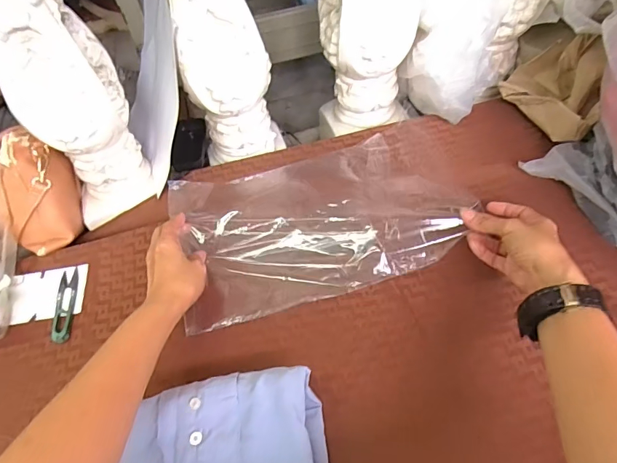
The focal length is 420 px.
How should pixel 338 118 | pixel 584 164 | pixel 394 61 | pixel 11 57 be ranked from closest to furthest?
pixel 11 57 → pixel 584 164 → pixel 394 61 → pixel 338 118

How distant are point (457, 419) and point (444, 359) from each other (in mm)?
62

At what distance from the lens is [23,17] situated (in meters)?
0.44

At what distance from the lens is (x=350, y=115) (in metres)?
0.68

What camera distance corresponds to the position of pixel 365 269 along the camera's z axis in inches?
20.36

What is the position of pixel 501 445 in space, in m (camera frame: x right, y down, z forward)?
(0.186, 0.207, 0.407)

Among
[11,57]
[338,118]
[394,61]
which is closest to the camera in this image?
[11,57]

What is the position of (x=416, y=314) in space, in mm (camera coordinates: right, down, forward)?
(128, 98, 498)

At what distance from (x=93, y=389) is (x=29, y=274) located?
0.33 m

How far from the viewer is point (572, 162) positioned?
21.39 inches

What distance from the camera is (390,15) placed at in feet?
1.82

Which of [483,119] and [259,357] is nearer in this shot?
[259,357]

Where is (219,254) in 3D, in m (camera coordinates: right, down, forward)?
(-0.117, 0.030, 0.553)

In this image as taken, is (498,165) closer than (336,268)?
No

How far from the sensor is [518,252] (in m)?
0.43

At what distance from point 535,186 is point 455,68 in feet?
0.61

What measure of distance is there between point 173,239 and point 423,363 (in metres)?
0.32

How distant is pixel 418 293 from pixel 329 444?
0.20 meters

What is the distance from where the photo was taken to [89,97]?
1.696ft

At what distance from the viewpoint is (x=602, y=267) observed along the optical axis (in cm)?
48.3

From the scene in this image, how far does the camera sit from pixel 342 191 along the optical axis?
0.55 meters

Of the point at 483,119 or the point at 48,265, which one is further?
the point at 483,119

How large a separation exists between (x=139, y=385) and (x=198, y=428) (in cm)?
8.3
